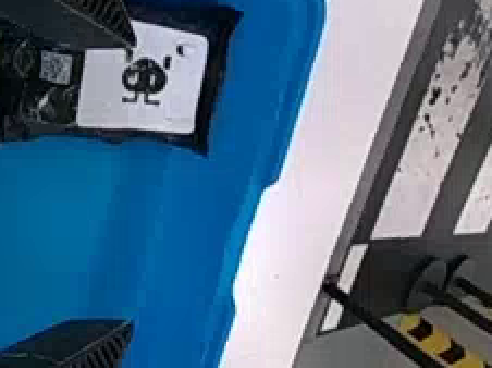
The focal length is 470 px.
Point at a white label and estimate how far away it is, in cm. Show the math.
Position in the image: (140, 92)
Edges: (86, 70), (199, 89)
Apparent span = sqrt((199 - 86)^2 + (89 - 70)^2) = 115 px
Physical span: about 5.9 cm
Distance = focal length * physical span / apparent span = 470 * 5.9 / 115 = 24.1 cm
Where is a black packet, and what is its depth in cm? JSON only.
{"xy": [31, 101], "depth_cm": 21.8}
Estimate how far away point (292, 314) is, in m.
0.479
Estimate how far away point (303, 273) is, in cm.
46.3
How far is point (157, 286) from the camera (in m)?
0.325
